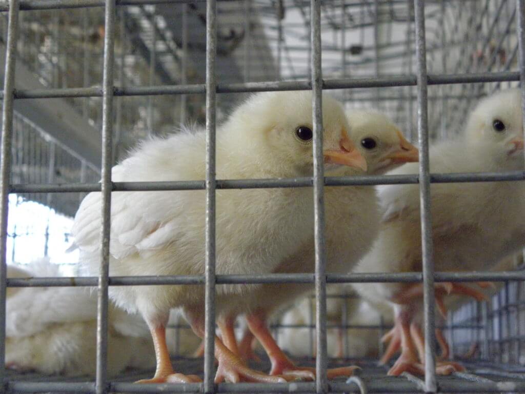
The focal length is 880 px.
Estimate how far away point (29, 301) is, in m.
0.32
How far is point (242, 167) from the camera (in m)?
0.26
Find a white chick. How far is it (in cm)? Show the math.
Position in the image: (236, 218)
Endpoints: (123, 306), (328, 96)
Size in pixels = sqrt((328 - 123)^2 + (306 - 96)^2) = 293 px
True size ≈ 8.5 cm
Depth = focal length * true size / size in pixels = 880 * 8.5 / 293 = 25.5 cm
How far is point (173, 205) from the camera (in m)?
0.25
